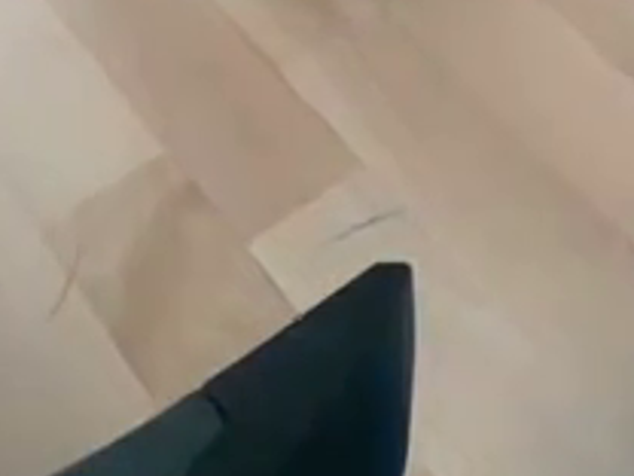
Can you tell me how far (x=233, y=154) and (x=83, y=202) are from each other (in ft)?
0.160

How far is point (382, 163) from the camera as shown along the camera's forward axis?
1.061 feet

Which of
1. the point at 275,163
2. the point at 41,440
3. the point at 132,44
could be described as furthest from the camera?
the point at 132,44

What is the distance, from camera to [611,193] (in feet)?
1.001

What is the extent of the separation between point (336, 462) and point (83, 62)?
30.1cm

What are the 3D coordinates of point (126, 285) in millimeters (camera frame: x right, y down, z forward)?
(-55, 13, 314)

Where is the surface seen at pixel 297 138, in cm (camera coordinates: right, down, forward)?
(-0.5, -3.3, 33.3)

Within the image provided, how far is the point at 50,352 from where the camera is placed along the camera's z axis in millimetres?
306

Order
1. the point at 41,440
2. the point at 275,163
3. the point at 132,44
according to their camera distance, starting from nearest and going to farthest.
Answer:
the point at 41,440 → the point at 275,163 → the point at 132,44

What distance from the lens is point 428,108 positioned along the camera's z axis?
1.090ft

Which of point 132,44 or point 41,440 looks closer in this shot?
point 41,440

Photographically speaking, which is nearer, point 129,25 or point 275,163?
point 275,163

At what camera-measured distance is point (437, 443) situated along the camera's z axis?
0.901 feet

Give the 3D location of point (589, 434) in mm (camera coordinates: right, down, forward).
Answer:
(76, 54, 269)

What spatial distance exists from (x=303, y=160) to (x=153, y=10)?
0.295ft

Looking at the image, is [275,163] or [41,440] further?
[275,163]

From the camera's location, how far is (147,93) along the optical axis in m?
0.351

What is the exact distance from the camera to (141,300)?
0.310 meters

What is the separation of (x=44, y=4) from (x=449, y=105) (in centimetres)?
15.6

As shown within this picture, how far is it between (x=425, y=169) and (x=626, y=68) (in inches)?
3.20

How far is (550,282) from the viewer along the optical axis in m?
0.293

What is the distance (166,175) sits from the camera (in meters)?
0.333

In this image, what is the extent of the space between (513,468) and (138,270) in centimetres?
12.8
